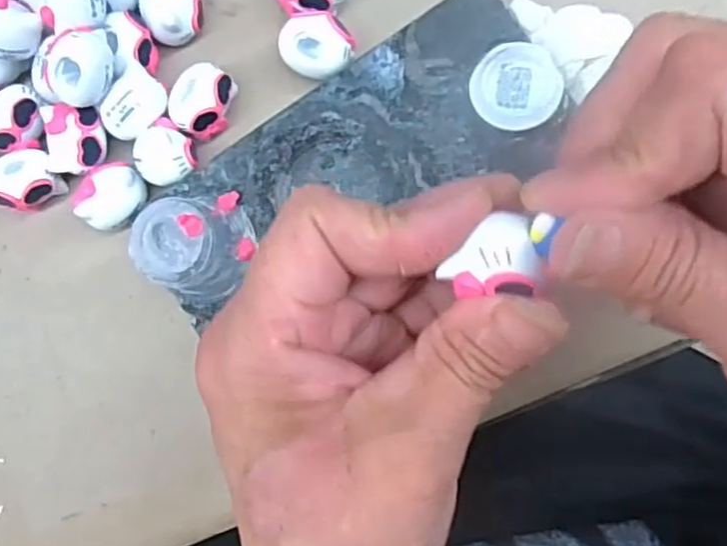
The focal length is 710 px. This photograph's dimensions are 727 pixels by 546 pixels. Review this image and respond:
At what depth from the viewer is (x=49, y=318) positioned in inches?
10.29

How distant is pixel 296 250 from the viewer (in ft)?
0.527

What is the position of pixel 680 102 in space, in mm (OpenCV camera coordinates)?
(57, -31, 139)

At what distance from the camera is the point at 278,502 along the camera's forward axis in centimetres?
16.2

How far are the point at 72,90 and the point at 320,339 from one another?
138 mm

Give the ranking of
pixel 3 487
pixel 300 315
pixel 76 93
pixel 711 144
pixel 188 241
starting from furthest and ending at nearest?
pixel 3 487 → pixel 76 93 → pixel 188 241 → pixel 300 315 → pixel 711 144

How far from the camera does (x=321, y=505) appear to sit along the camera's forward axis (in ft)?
0.520

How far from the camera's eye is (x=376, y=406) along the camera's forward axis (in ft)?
0.542

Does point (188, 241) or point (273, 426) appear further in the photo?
point (188, 241)

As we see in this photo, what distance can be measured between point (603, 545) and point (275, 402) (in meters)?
0.156

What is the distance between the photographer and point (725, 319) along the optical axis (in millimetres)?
149

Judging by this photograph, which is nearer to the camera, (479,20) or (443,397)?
(443,397)

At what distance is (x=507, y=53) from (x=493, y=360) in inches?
4.69

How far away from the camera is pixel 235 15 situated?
267 mm

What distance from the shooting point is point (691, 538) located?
0.251 metres

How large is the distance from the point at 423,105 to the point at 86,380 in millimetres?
159

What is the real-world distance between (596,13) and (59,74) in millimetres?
186

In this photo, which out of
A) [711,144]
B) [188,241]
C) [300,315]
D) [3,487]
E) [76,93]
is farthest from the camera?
[3,487]

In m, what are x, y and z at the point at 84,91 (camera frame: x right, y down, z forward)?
(-0.098, -0.063, 0.235)

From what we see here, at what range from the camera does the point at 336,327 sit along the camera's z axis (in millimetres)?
172

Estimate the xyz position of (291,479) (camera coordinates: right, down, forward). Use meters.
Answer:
(-0.017, 0.047, 0.161)

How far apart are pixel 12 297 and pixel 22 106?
7.4 centimetres

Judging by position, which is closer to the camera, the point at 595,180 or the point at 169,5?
the point at 595,180
